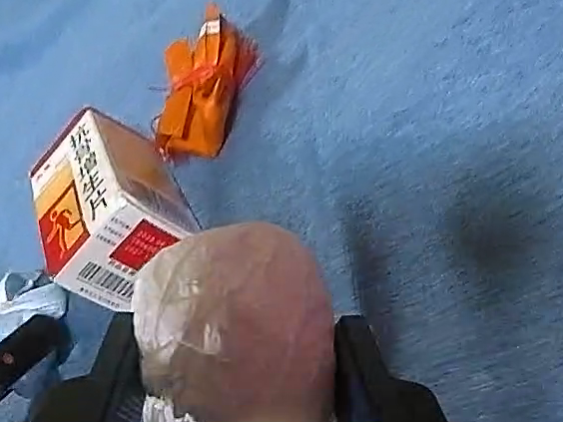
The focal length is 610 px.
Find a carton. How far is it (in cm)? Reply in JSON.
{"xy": [107, 211], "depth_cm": 21.8}
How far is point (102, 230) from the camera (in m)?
0.220
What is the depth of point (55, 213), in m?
0.249
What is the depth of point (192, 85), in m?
0.270
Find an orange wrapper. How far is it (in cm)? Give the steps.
Position in the image: (197, 92)
Edges: (169, 160), (227, 19)
Size in pixels = √((227 − 169)² + (160 − 19)²) = 152 px
True size ≈ 7.0 cm
Distance from the camera = focal length × true size / size in pixels = 610 × 7.0 / 152 = 28.1 cm
